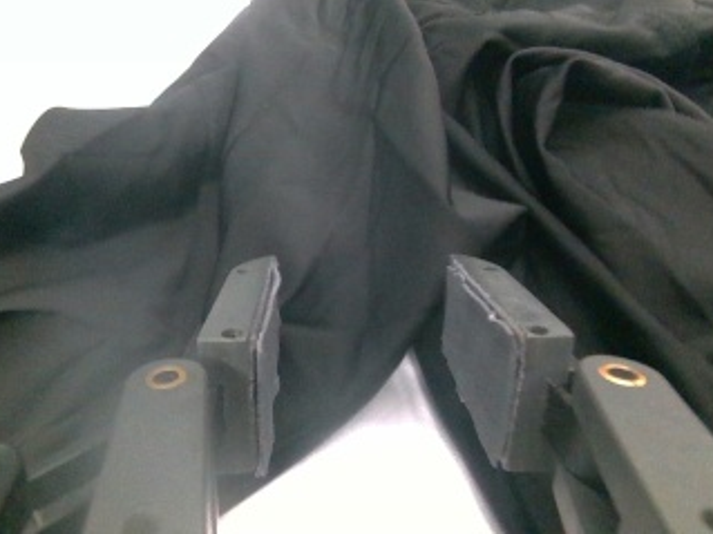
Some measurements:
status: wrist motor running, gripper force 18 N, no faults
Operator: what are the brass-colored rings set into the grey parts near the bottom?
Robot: Metal bushings or inserts on the gripper
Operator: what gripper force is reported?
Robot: The reported gripper force is 18 N.
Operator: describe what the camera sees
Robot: Two open gripper fingers with flat pads are in front of rumpled dark cloth on a bright white surface.
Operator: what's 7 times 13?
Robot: 7 times 13 is 91.
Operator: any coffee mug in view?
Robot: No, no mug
Operator: Please tell me the depth of the dark cloth @ (519, 132) as seen from the camera.
Robot: 5.5in
